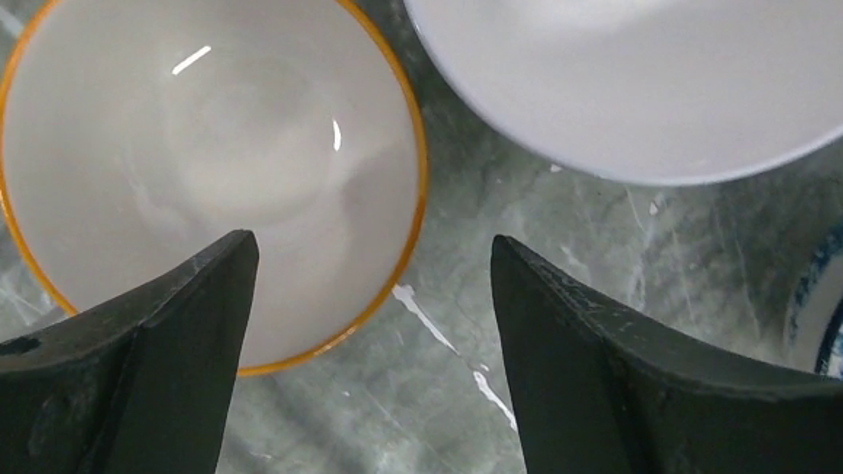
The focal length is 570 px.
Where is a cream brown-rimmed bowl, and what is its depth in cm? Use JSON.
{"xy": [198, 90], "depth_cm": 18.9}
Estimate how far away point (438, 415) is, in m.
0.210
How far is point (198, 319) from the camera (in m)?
0.104
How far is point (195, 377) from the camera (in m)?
0.103
